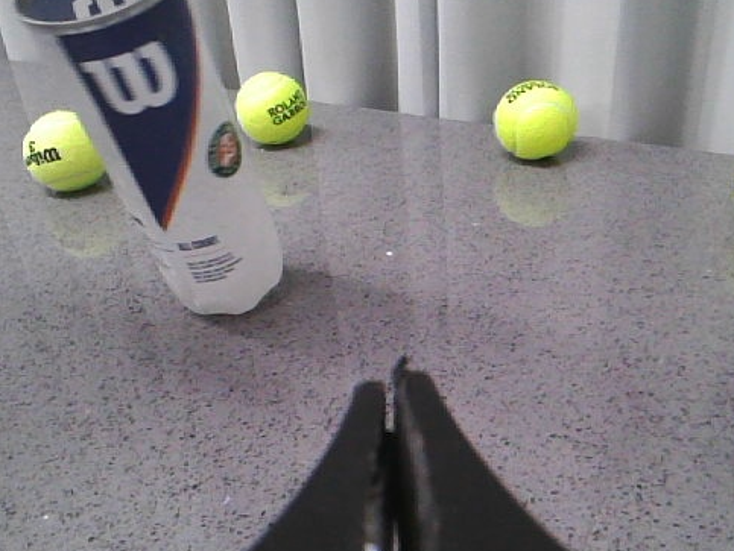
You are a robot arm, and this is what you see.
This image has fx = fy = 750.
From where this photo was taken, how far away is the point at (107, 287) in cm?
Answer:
Approx. 50.2cm.
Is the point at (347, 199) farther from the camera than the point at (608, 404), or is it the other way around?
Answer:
The point at (347, 199).
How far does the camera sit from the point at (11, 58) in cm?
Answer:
Approx. 103.6cm.
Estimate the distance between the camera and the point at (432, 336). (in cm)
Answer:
Approx. 43.4cm.
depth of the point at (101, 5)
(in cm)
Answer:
Approx. 33.9cm.
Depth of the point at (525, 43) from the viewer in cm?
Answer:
Approx. 69.9cm.
